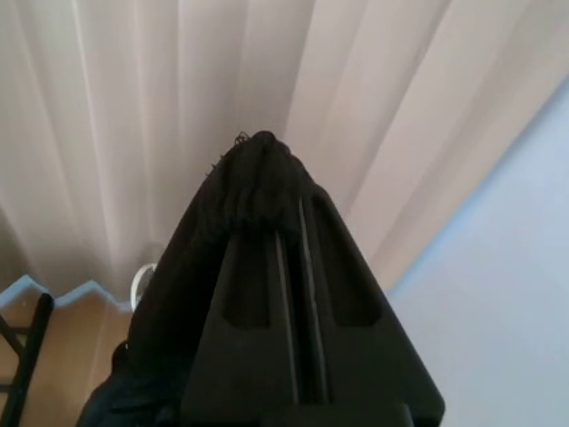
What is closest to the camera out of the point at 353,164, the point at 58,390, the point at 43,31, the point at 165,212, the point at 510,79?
the point at 43,31

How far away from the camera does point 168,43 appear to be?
2.114ft

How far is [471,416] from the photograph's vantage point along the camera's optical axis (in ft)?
2.976

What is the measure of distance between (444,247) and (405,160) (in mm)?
293

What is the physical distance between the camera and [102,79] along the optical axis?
692 millimetres

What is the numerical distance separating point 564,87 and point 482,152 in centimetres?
16.3

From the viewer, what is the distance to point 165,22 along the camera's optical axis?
61.8 cm

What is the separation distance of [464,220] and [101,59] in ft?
2.593

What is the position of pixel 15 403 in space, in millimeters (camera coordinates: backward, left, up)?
(-1094, 709, -501)

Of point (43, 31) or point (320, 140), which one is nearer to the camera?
point (43, 31)

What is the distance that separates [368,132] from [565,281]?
0.393m

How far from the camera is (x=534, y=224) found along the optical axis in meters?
0.786

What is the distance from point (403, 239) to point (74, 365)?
972mm

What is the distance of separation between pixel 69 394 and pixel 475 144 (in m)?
1.181

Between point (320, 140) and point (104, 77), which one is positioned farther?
point (320, 140)

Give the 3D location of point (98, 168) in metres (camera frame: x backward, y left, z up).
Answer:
(-0.835, 0.367, 0.089)

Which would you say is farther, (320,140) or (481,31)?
(320,140)

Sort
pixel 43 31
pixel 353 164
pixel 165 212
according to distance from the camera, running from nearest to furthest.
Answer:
pixel 43 31
pixel 353 164
pixel 165 212

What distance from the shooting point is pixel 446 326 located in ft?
3.351

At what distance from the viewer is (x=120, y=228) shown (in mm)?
1028

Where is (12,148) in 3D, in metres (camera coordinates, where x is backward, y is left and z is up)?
(-0.831, 0.545, 0.131)

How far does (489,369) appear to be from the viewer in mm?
870

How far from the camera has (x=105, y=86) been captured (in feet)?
2.313
